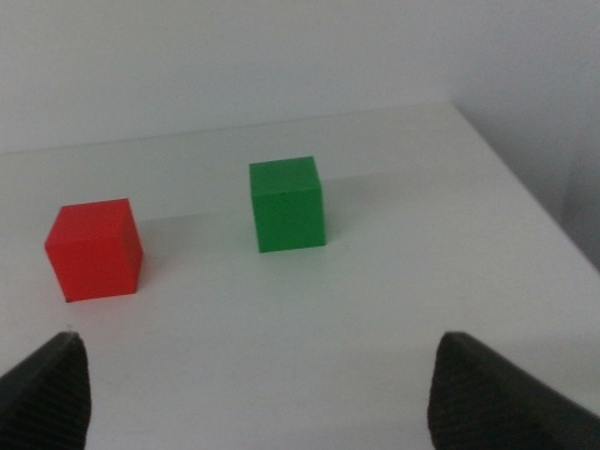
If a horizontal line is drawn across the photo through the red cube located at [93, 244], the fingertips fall below it.
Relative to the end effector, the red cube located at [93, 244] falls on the left.
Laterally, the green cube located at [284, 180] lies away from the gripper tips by 3 centimetres right.
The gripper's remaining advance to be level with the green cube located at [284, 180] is 28 centimetres.
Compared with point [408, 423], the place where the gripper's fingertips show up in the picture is higher.
